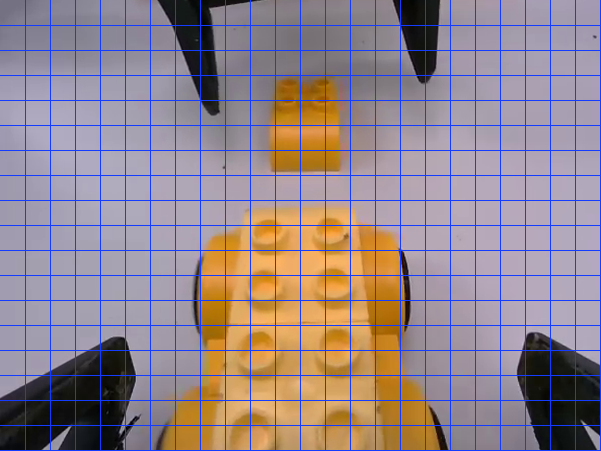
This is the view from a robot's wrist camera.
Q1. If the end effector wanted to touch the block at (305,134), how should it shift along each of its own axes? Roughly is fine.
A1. Left 0 inches, up 1 inch, forward 4 inches

